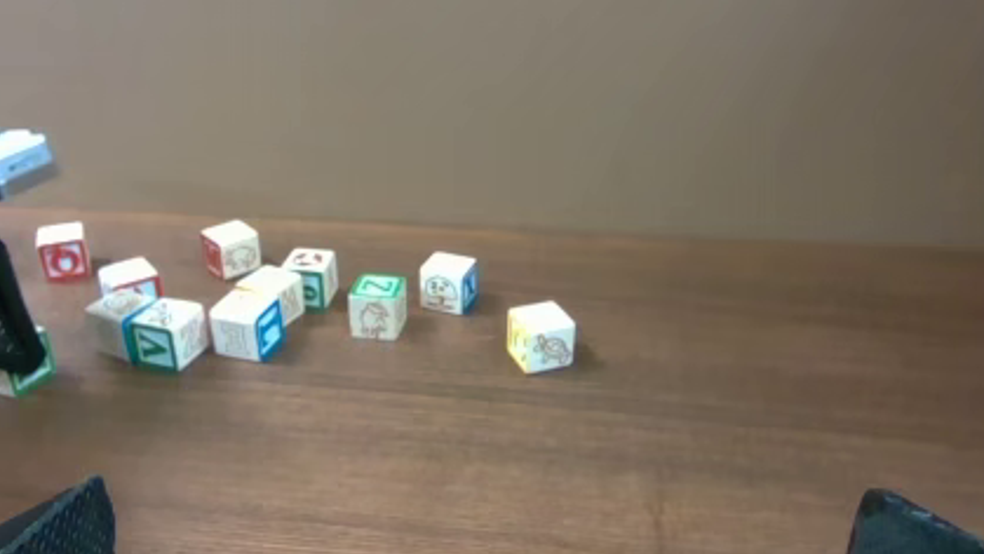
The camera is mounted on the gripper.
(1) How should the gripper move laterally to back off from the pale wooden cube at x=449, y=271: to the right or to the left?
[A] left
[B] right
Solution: B
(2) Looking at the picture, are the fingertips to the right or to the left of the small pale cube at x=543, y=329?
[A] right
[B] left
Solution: B
